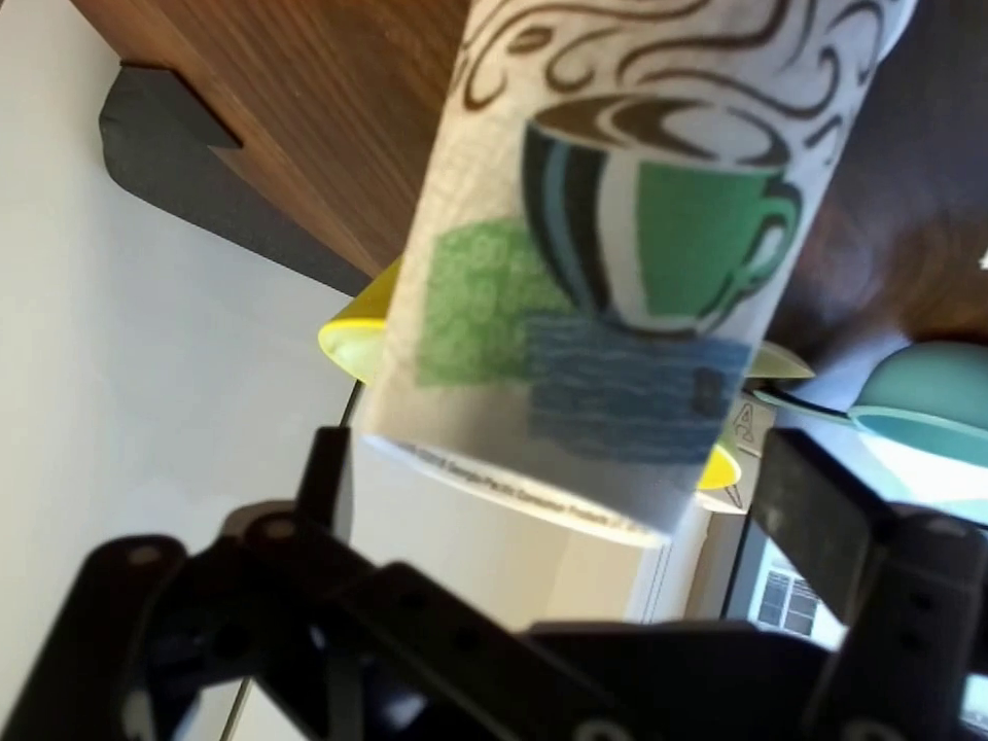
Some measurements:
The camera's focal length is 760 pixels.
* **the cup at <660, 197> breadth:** 45mm
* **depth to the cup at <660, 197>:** 113mm
